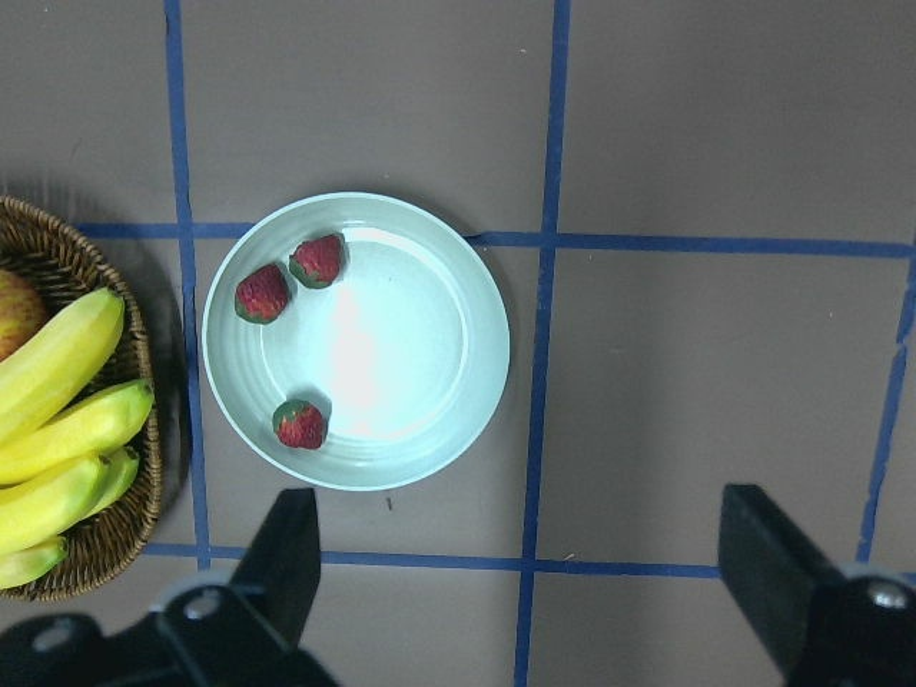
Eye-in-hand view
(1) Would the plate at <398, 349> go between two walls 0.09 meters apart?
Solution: No.
